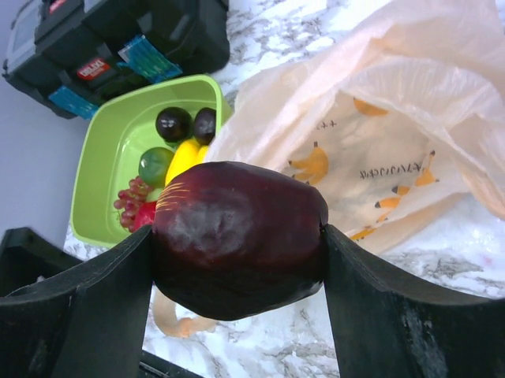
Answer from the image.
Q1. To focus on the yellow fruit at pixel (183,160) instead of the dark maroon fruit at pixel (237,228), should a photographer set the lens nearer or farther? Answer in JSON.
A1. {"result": "farther"}

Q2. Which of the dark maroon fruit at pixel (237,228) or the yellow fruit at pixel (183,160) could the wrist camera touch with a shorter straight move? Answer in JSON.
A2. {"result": "the dark maroon fruit"}

